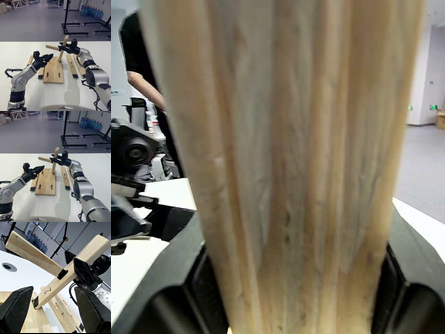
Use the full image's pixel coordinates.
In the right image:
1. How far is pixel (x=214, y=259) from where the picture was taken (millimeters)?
approx. 57 millimeters
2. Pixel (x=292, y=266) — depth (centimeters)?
approx. 5.6 centimeters
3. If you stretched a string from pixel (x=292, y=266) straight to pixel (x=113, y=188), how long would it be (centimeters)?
approx. 19.5 centimeters
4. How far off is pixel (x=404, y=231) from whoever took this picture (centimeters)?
approx. 5.9 centimeters
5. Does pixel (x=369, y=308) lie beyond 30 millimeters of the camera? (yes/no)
yes
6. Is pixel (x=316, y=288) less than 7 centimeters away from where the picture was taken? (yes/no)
yes
